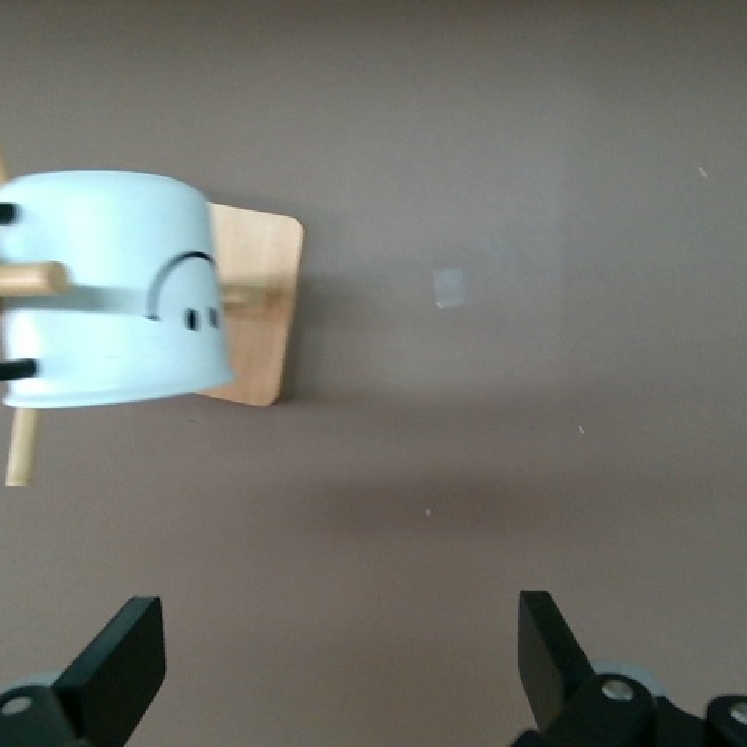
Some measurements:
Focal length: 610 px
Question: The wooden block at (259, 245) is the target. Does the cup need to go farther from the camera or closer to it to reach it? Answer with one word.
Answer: Farther

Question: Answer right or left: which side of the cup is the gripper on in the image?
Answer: Right

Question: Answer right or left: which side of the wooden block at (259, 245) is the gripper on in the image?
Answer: Right

